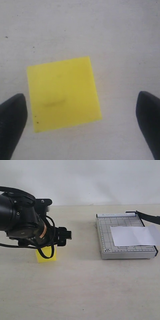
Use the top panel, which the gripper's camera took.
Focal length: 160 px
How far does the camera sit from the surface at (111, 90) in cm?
21.1
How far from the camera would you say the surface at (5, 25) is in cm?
23.0
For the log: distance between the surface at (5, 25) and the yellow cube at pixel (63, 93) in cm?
15.1
